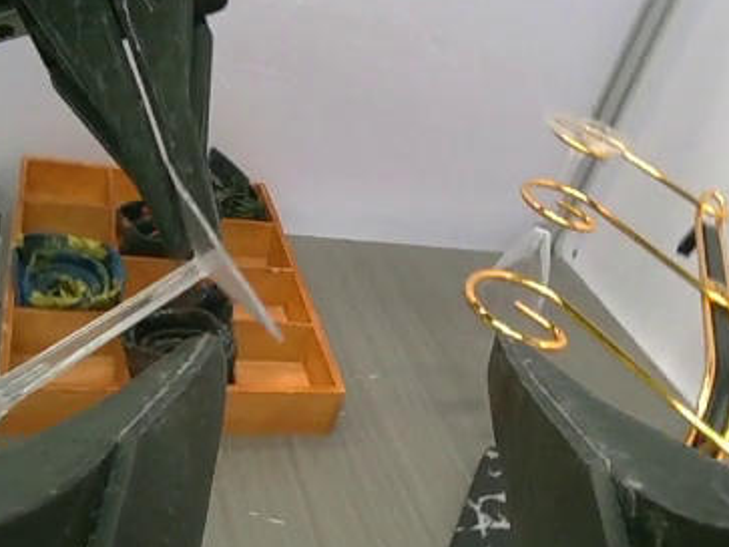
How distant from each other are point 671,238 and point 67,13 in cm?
86.6

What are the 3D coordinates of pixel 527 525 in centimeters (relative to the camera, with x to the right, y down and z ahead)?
(2.4, 3.8, 11.8)

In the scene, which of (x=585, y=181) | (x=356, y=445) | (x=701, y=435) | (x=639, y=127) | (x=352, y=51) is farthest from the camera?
(x=585, y=181)

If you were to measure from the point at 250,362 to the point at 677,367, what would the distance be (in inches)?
20.05

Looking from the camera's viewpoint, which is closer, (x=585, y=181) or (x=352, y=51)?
(x=352, y=51)

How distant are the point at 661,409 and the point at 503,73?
0.427 meters

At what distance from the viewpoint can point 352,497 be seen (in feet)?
2.008

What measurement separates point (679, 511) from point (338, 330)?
725 mm

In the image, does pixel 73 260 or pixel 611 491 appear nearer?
pixel 611 491

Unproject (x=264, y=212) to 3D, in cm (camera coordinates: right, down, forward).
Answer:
(-10.7, -6.6, 84.4)

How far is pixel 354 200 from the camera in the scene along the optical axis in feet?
3.223

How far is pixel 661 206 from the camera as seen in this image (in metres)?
0.949

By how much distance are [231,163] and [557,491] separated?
2.545 feet

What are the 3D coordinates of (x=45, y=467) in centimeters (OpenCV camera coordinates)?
(-3.4, 2.1, 8.5)

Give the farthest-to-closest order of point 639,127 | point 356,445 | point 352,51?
1. point 639,127
2. point 352,51
3. point 356,445

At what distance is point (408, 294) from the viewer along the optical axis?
882mm

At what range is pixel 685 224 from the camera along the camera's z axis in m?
0.914

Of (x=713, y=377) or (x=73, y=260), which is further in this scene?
(x=73, y=260)

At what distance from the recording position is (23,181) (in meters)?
0.757

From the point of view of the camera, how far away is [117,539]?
0.087 metres

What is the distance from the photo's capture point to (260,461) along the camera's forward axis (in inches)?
24.31

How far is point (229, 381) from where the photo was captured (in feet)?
2.017

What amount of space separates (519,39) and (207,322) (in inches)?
20.68
